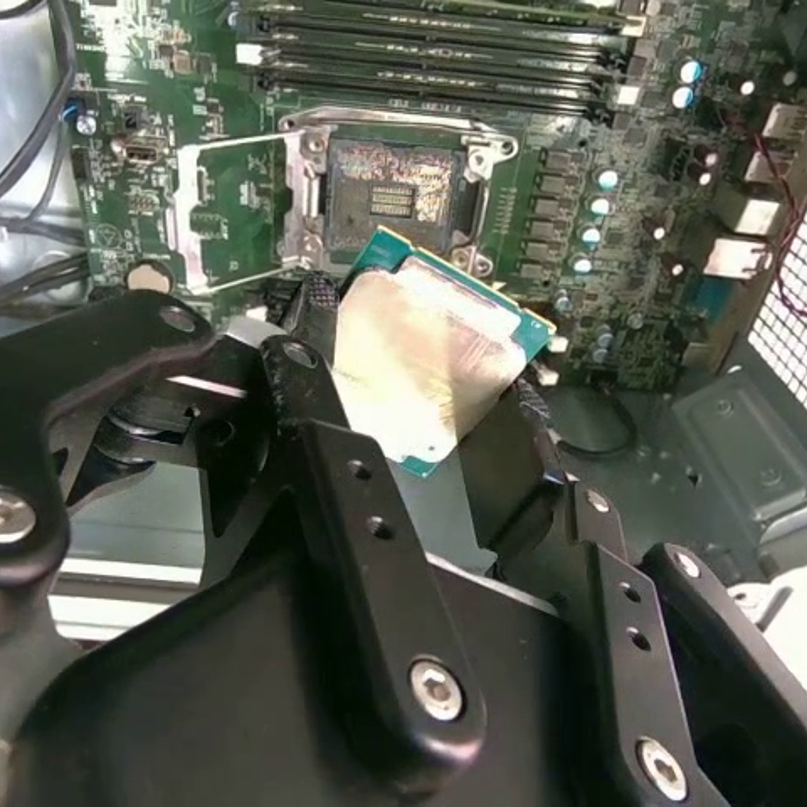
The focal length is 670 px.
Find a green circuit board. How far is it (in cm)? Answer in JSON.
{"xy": [570, 83], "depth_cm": 26.8}
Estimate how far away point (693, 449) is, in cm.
28.6
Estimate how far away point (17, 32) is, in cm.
27.6
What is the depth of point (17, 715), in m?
0.058
